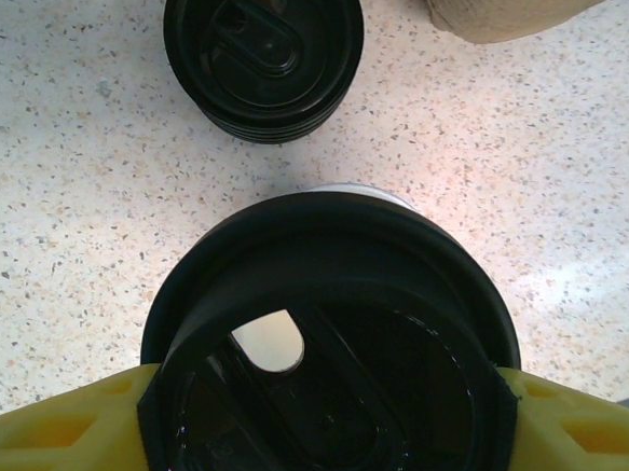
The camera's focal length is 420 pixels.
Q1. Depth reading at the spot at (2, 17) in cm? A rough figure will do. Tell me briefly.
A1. Somewhere near 22 cm.

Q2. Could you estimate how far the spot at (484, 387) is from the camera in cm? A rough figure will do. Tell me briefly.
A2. The camera is 8 cm from the spot at (484, 387).

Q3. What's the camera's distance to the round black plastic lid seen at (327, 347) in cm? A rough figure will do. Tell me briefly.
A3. That's 9 cm.

